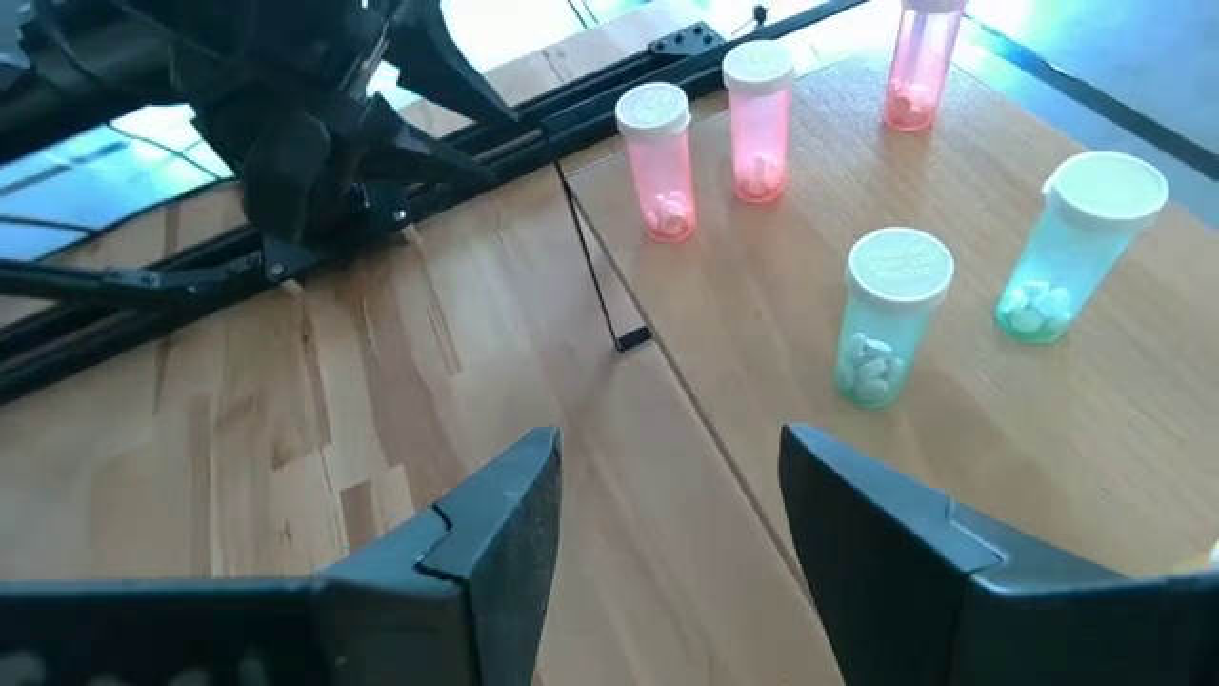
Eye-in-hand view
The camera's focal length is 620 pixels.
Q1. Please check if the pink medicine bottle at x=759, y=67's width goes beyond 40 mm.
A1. Nope

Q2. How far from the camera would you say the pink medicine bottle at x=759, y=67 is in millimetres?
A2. ~226 mm

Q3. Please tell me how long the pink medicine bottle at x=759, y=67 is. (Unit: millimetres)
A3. ~65 mm

